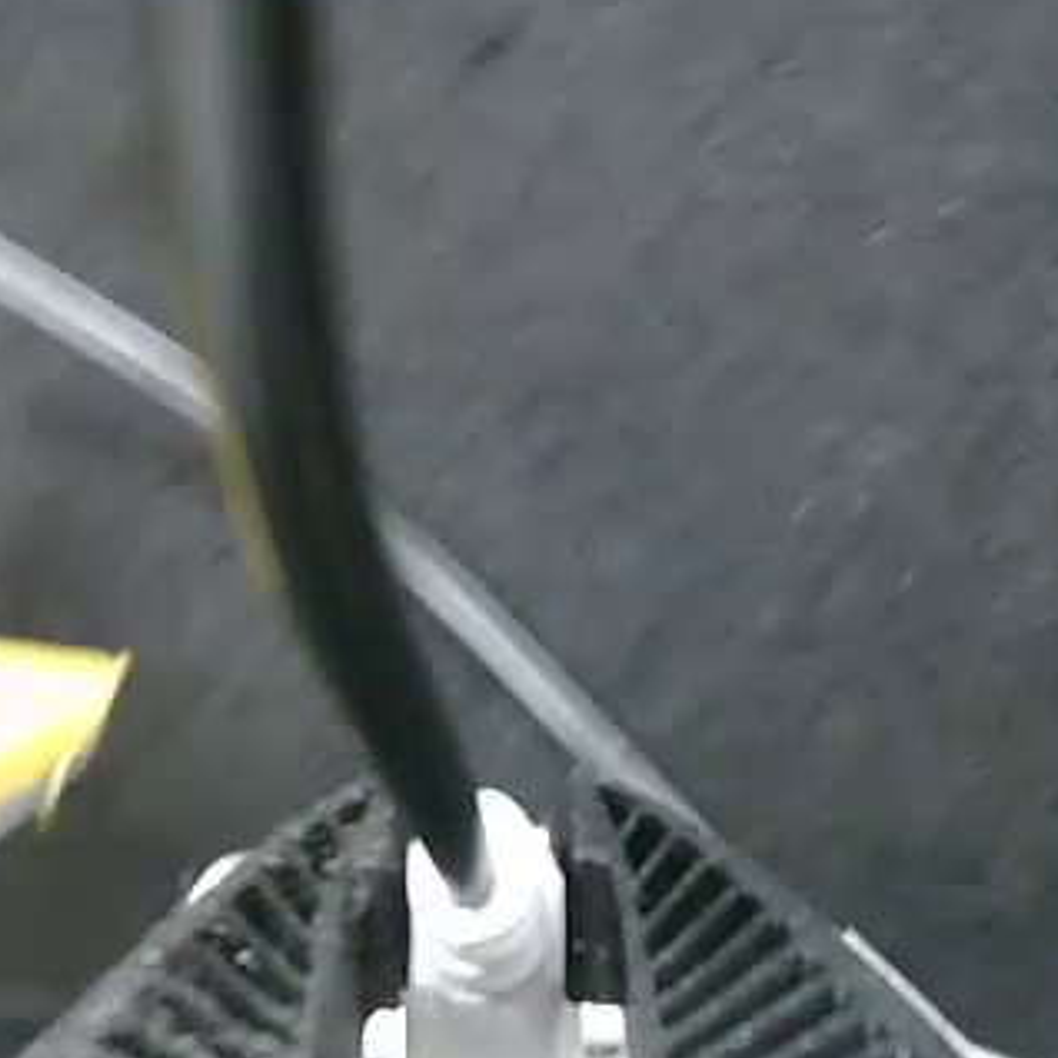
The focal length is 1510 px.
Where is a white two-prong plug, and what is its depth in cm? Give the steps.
Pixel: (480, 1013)
Endpoints: (409, 967), (562, 962)
Span in the image = sqrt((562 - 409)^2 + (967 - 962)^2) = 153 px
Real span: about 1.3 cm
Distance from the camera = focal length * real span / span in the image = 1510 * 1.3 / 153 = 12.8 cm
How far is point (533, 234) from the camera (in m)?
0.201
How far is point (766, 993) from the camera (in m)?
0.103
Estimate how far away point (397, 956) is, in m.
0.116
